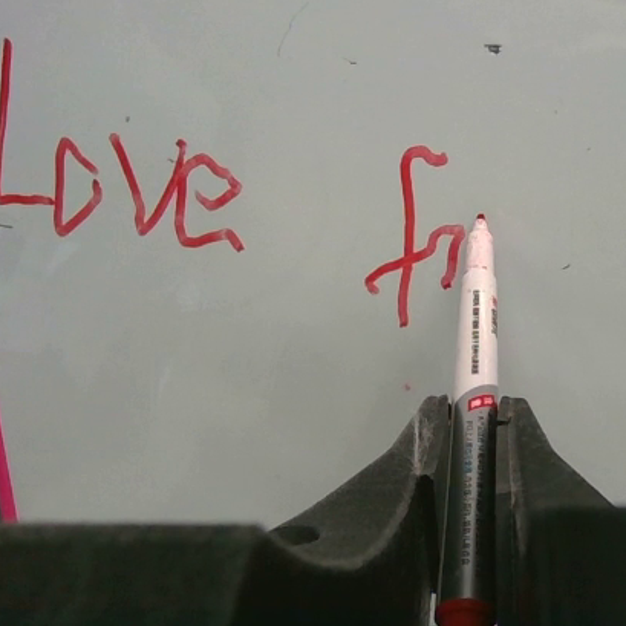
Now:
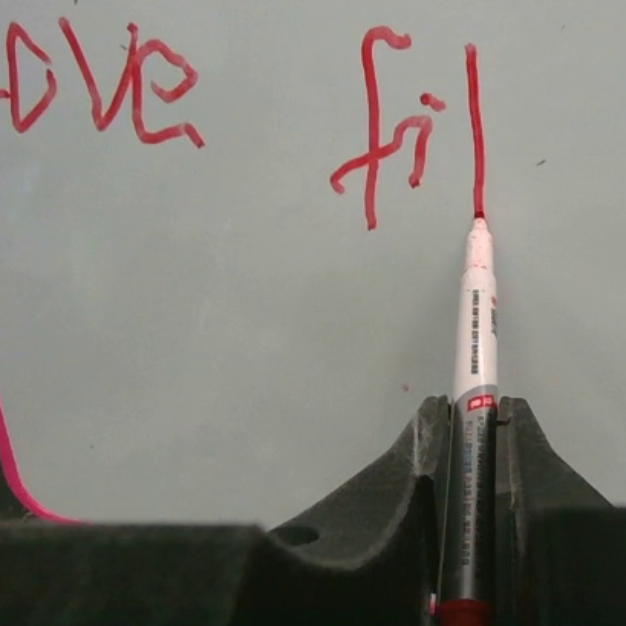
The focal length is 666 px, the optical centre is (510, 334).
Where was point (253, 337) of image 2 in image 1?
[281, 427]
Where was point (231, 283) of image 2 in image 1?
[262, 377]
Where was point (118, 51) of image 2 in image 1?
[165, 164]
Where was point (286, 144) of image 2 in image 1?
[324, 248]
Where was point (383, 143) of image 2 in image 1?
[417, 248]
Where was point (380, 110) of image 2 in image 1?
[415, 220]
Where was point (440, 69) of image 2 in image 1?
[473, 184]
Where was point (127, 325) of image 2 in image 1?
[154, 417]
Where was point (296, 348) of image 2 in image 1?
[323, 437]
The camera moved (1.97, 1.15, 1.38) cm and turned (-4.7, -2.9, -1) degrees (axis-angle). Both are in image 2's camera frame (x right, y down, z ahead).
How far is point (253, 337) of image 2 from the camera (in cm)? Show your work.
Match in image 1: (281, 427)
Lens distortion: small
Corrected for the turn = (281, 427) rotated by (4.7, 2.9, 1) degrees = (319, 367)
Shift in x = 319 - 253 = 66 px
Pixels from centre = 319 - 510 = -191 px
Depth = (focal length * move right - pixels from centre * move ahead) / shift = (666 * 1.97 - (-191) * 1.38) / 66 = (1312.02 - (-263.58)) / 66 = 1575.6 / 66 = 23.9 cm
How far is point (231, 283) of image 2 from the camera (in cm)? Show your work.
Match in image 1: (262, 377)
Lens distortion: small
Corrected for the turn = (262, 377) rotated by (4.7, 2.9, 1) degrees = (300, 318)
Shift in x = 300 - 231 = 69 px
Pixels from centre = 300 - 510 = -210 px
Depth = (focal length * move right - pixels from centre * move ahead) / shift = (666 * 1.97 - (-210) * 1.38) / 69 = (1312.02 - (-289.8)) / 69 = 1601.82 / 69 = 23.2 cm
